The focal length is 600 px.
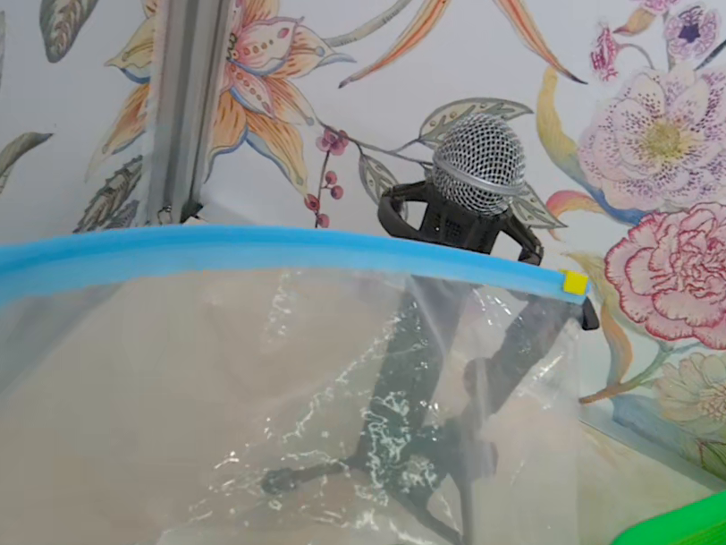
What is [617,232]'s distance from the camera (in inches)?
18.87

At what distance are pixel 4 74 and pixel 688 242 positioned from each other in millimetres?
477

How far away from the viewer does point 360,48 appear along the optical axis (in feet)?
1.600

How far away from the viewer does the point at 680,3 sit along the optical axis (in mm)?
398

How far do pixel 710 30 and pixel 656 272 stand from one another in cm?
17.2

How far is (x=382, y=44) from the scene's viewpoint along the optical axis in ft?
1.575

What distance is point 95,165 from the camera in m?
0.487

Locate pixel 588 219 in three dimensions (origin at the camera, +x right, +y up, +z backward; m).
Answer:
(0.186, 0.038, -0.484)

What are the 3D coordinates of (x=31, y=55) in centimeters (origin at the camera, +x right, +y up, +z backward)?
(-19.3, 11.6, -39.4)

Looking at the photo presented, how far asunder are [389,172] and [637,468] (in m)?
0.331

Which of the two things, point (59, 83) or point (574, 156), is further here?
point (574, 156)

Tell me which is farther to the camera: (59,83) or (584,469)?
(584,469)

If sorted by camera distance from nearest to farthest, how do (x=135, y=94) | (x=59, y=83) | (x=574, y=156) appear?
(x=59, y=83), (x=574, y=156), (x=135, y=94)

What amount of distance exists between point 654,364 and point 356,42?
1.196ft

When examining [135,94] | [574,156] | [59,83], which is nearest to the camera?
[59,83]

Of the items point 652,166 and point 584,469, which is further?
point 584,469

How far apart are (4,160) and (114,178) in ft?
0.381

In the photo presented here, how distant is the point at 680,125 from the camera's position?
42.9 centimetres

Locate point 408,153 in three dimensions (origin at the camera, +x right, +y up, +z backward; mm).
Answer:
(40, 89, -514)

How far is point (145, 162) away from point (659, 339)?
1.541 feet

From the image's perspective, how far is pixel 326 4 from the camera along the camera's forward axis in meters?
0.480

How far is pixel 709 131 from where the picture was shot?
42.3cm

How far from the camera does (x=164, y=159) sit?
22.02 inches
